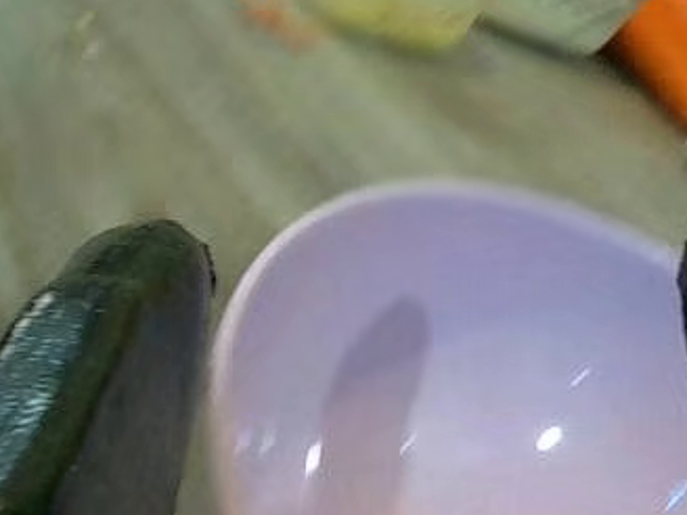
**Question:** Can you measure the spot at pixel column 65, row 333 to the spot at pixel column 417, row 490?
A: 11.4cm
B: 18.4cm
**Answer:** A: 11.4cm

**Question:** Determine whether the spot at pixel column 417, row 490 is positioned farther from the camera than the spot at pixel column 422, row 19.
A: No
B: Yes
**Answer:** A: No

**Question:** How far is the spot at pixel column 566, row 149 beyond the spot at pixel column 470, row 474 as seen from the camera?
A: 23.6cm
B: 16.5cm
C: 33.8cm
D: 11.6cm
**Answer:** B: 16.5cm

**Question:** Report the point-to-point distance between the spot at pixel column 422, row 19 and the spot at pixel column 566, row 149.
A: 8.6cm
B: 15.8cm
C: 4.6cm
**Answer:** A: 8.6cm

**Question:** Give me the range from the camera to the spot at pixel column 65, row 333.
A: 26.9cm
B: 17.4cm
C: 7.3cm
D: 11.2cm
**Answer:** C: 7.3cm

**Question:** How far off is the spot at pixel column 91, row 93 from whoever took this picture?
A: 11.4cm
B: 24.1cm
**Answer:** B: 24.1cm

**Question:** Compute the norm of the vector from the spot at pixel column 334, row 126 to the spot at pixel column 470, row 474.
A: 13.7cm
B: 1.3cm
C: 6.2cm
D: 2.9cm
**Answer:** A: 13.7cm

**Question:** Compute the depth of the spot at pixel column 334, row 126 in camera coordinates.
A: 18.3cm
B: 27.8cm
**Answer:** B: 27.8cm

